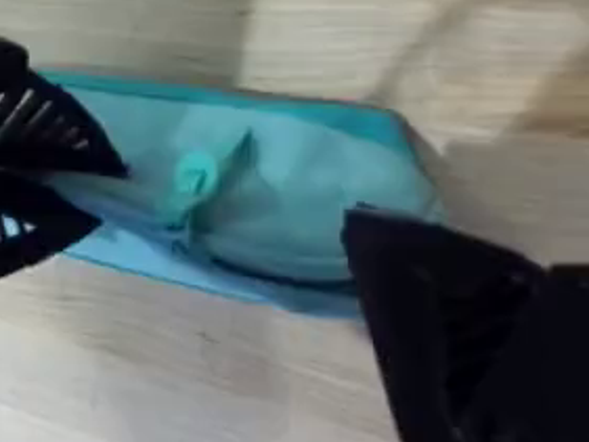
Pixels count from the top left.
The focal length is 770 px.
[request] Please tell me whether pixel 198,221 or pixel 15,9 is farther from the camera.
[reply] pixel 15,9
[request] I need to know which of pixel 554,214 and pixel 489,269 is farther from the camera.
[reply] pixel 554,214
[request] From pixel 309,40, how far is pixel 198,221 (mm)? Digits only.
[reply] 112
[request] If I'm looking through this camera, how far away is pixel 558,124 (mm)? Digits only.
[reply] 302
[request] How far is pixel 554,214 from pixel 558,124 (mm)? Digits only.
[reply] 34
